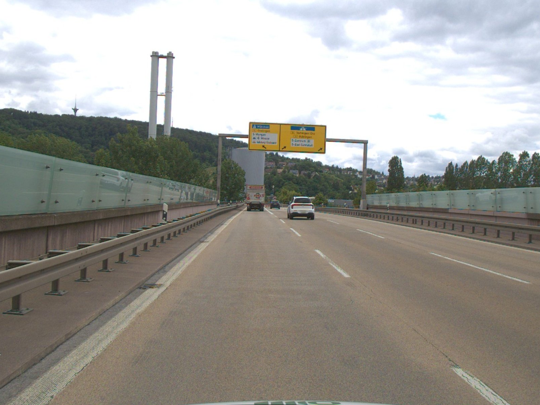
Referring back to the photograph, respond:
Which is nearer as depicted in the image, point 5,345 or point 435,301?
point 5,345

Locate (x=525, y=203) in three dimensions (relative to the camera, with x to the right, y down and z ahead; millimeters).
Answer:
(10757, 49, 22960)

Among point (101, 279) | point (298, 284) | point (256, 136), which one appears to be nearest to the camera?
point (101, 279)

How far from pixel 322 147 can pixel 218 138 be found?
425 inches

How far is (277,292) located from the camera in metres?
9.14

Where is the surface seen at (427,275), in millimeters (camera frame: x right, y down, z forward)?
(3324, 1471, 11518)

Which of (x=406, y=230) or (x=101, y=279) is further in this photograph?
(x=406, y=230)

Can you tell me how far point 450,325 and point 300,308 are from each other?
2.07 meters

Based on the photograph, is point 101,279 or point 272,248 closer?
point 101,279

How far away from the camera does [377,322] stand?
7.03 metres

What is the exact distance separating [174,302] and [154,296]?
1.74 feet

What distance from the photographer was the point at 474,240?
2176 cm

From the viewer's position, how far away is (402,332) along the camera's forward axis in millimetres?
6506

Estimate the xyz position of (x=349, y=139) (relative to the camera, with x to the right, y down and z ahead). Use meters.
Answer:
(8.29, -6.19, 56.55)

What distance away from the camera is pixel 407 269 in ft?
41.2

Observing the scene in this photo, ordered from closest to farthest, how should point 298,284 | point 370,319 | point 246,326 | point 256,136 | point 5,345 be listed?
point 5,345
point 246,326
point 370,319
point 298,284
point 256,136

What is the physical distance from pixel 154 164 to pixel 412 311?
54588 mm

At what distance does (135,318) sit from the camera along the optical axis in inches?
277

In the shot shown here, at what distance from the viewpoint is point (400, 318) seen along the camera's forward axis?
7.26 m

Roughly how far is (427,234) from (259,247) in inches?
431

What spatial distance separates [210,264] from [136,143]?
156ft

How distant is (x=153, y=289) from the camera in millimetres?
9257

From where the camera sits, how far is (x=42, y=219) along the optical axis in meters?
9.41
